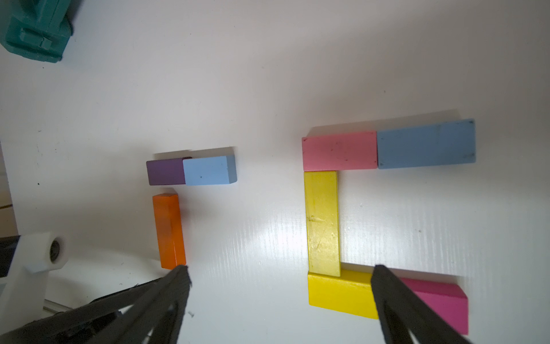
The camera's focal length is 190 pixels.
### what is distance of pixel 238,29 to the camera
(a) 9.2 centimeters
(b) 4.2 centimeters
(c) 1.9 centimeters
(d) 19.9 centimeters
d

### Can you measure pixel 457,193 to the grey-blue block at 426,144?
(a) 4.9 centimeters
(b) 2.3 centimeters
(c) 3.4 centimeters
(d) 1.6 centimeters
a

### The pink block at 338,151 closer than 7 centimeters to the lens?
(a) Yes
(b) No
b

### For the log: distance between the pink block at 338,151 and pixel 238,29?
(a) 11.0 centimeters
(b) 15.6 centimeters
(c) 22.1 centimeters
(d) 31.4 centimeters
b

